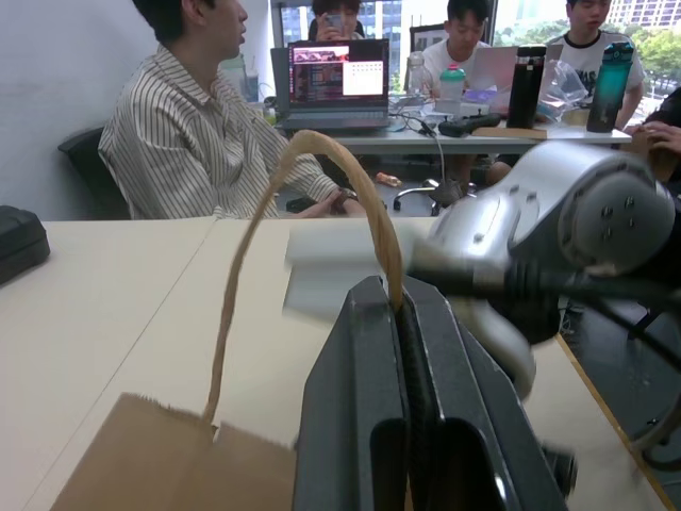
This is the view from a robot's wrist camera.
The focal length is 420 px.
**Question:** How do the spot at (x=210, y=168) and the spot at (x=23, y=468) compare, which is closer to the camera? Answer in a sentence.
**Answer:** Of the two, the spot at (x=210, y=168) and the spot at (x=23, y=468), the one nearest the camera is the spot at (x=23, y=468).

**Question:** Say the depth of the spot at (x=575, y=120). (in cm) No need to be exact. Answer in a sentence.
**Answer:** In this image, the depth of the spot at (x=575, y=120) is roughly 127 cm.

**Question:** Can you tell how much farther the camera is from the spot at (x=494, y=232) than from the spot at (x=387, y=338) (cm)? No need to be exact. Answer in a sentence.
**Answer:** From the camera, the spot at (x=494, y=232) is more distant than the spot at (x=387, y=338) by 12 cm.

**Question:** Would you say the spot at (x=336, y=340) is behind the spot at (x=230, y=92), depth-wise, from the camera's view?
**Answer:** No

